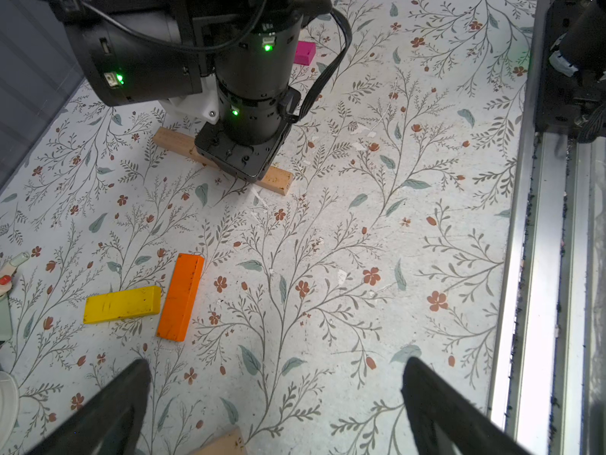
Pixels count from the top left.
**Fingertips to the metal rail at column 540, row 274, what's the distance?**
11 inches

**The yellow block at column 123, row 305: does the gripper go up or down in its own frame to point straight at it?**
down

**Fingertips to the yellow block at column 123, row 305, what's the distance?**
11 inches

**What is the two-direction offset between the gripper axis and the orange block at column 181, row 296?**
left by 4 inches / down by 4 inches

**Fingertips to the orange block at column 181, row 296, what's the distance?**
9 inches

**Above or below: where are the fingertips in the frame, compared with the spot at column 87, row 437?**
above

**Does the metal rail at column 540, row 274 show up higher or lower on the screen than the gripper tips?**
higher

